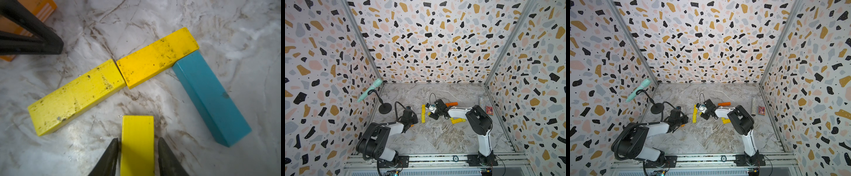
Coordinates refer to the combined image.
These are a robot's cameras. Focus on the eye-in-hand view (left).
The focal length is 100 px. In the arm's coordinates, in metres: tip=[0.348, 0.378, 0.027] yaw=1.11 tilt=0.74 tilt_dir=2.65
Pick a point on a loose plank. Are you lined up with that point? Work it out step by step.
Loose plank: pixel (137, 144)
Where the gripper would land if lowered straight down: (139, 143)
Gap right in the image ≈ -0.002 m
Gap up in the image ≈ 0.001 m
Image right, in the arm's axes = (cos(yaw), sin(yaw)) = (cos(1.11), sin(1.11)) = (0.445, 0.896)
Image up, in the arm's axes = (-sin(yaw), cos(yaw)) = (-0.896, 0.445)
Move = gap right · image right + gap up · image up = -0.002 · (0.445, 0.896) + 0.001 · (-0.896, 0.445) = (-0.002, -0.001) m
New position = tip + move = (0.348, 0.378) + (-0.002, -0.001) = (0.346, 0.377) m
Distance to move = √((-0.002)² + (-0.001)²) = 0.002 m
Lined up (within 0.02 m)? 0.002 < 0.02, so yes
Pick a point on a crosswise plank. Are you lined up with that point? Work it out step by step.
Crosswise plank: pixel (211, 97)
Where the gripper would land if lowered straight down: (139, 143)
Gap right in the image ≈ 0.071 m
Gap up in the image ≈ 0.041 m
Image right, in the arm's axes = (cos(yaw), sin(yaw)) = (cos(1.11), sin(1.11)) = (0.445, 0.896)
Image up, in the arm's axes = (-sin(yaw), cos(yaw)) = (-0.896, 0.445)
Move = gap right · image right + gap up · image up = 0.071 · (0.445, 0.896) + 0.041 · (-0.896, 0.445) = (-0.005, 0.082) m
New position = tip + move = (0.348, 0.378) + (-0.005, 0.082) = (0.343, 0.460) m
Distance to move = √((-0.005)² + 0.082²) = 0.082 m
Lined up (within 0.02 m)? 0.082 ≥ 0.02, so no
